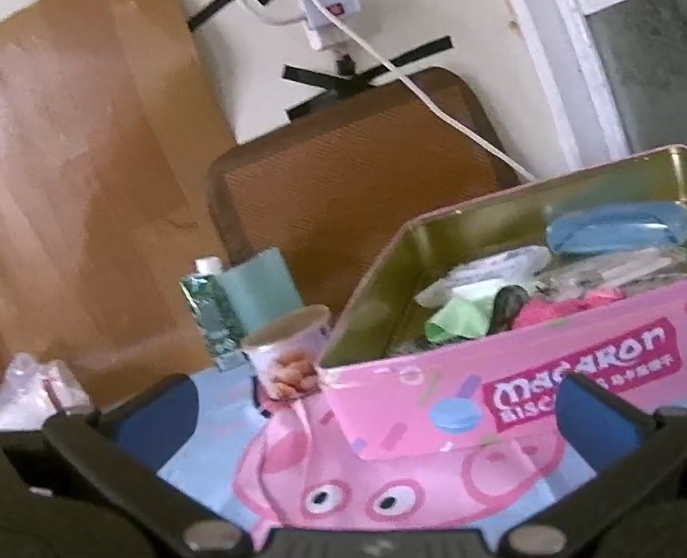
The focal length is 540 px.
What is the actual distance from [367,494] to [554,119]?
0.598m

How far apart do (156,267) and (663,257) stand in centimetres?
59.1

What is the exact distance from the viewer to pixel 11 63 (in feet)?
1.996

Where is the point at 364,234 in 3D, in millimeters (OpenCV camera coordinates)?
(26, -56, 687)

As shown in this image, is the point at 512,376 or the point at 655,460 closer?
the point at 655,460

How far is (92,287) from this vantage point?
0.696 m

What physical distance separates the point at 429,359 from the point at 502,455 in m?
0.069

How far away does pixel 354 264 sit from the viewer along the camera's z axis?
27.32 inches

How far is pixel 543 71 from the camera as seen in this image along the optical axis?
2.244 ft

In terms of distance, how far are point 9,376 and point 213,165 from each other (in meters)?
0.412

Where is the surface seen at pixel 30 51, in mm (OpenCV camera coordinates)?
(-427, -297, 607)

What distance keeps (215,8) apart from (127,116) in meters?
0.179

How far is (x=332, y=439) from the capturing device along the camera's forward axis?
36.9cm

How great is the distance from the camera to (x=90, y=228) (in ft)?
2.215

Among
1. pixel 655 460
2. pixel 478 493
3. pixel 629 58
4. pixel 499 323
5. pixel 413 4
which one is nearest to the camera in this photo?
pixel 655 460

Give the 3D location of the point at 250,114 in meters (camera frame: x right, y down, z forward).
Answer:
(-0.120, -0.208, 0.671)

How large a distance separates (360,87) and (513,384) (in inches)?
19.66

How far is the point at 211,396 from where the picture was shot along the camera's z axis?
1.826ft

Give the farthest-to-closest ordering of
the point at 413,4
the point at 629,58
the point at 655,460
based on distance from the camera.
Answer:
the point at 413,4, the point at 629,58, the point at 655,460

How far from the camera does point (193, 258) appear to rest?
700 millimetres

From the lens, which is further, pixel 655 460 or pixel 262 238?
pixel 262 238

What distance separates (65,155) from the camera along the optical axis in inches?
25.40

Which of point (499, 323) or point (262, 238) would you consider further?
point (262, 238)
